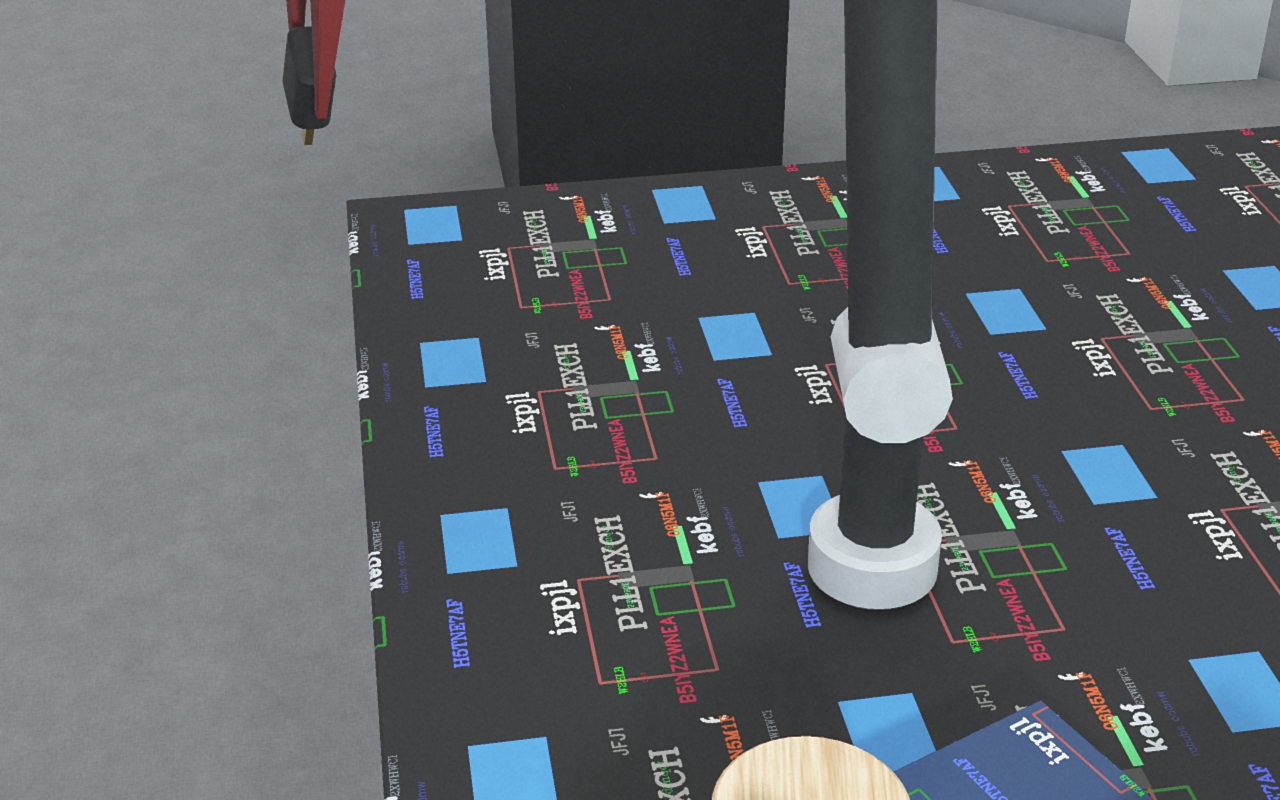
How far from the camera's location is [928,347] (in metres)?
0.95

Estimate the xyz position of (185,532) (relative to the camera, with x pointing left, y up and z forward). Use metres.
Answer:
(0.645, -0.188, 2.567)

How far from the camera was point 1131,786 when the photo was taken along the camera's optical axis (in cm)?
82.9

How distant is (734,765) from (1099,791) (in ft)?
0.67

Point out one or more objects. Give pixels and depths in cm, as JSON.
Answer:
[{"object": "charger", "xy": [302, 83], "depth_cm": 85.2}]

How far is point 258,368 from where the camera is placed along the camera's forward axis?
2.92 m

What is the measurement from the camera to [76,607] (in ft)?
7.99

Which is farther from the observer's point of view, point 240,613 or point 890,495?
point 240,613

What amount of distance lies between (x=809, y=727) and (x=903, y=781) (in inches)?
4.91

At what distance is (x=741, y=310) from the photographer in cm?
130.0

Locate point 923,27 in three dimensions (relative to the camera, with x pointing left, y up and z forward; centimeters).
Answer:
(-13.3, 17.5, 84.9)

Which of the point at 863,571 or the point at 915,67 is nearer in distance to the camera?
the point at 915,67

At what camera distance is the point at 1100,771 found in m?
0.84

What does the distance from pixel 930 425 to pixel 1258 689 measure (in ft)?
0.75

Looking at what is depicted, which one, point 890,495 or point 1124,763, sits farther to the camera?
point 890,495

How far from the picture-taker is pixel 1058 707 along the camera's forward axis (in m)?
0.96

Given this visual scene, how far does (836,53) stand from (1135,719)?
3130mm

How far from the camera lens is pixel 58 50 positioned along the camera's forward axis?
397.3 centimetres
